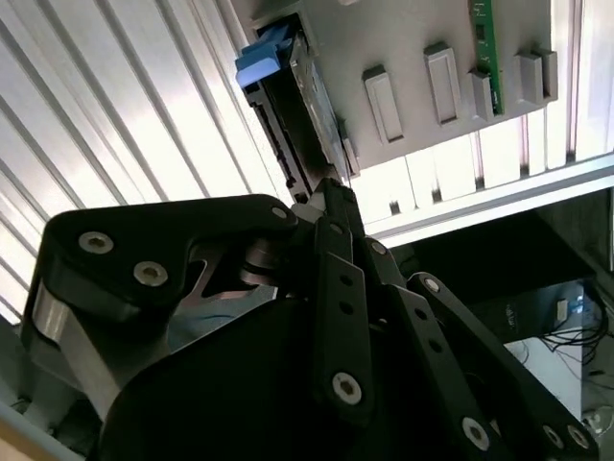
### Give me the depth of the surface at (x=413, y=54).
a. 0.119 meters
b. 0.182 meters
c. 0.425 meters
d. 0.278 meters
d

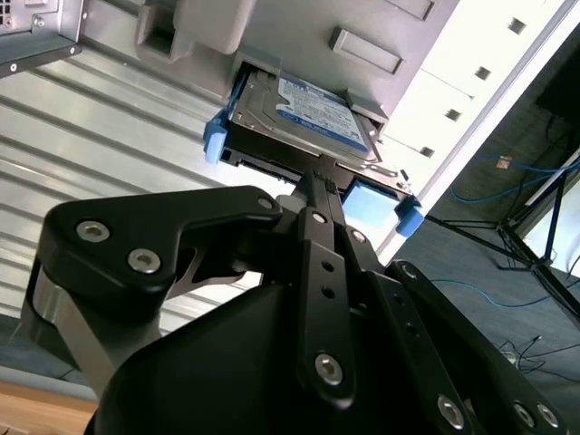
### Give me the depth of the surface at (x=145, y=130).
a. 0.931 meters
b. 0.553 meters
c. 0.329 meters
c

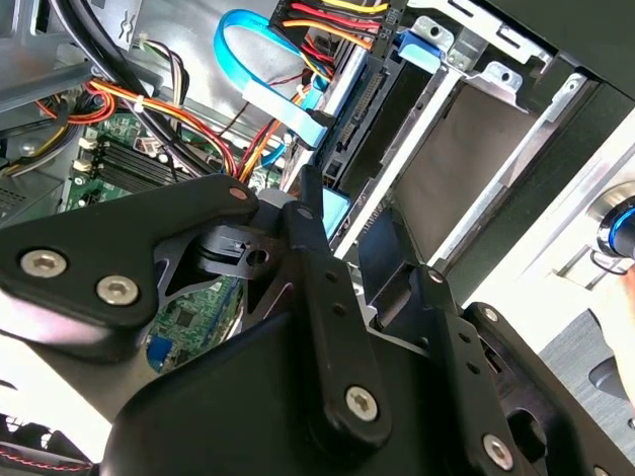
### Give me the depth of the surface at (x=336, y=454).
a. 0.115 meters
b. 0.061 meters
b

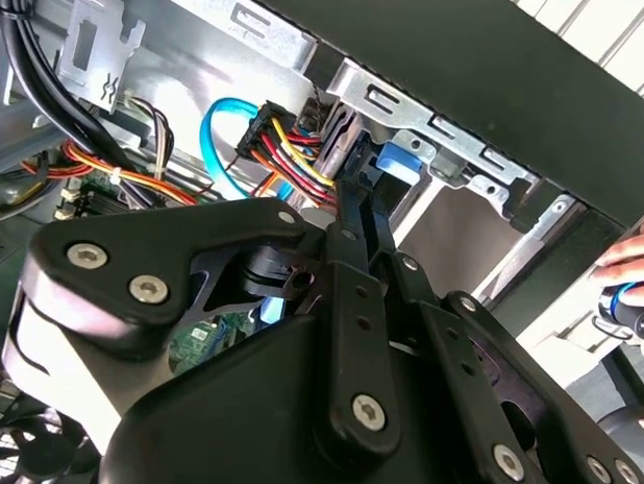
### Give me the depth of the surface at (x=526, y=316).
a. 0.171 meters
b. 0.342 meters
a

